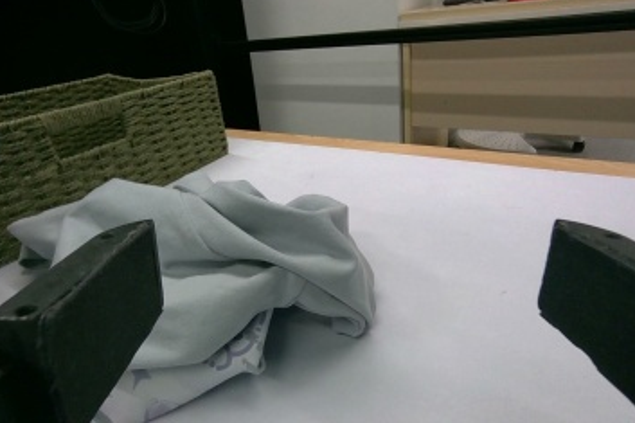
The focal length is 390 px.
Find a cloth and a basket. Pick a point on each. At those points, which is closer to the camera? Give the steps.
Cloth: at (258, 256), depth: about 20.2 cm
Basket: at (112, 107), depth: about 42.3 cm
Comparison: 20.2 < 42.3
Closer: cloth
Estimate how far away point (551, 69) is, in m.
1.260
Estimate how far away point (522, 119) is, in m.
1.374
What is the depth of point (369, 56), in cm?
153.8
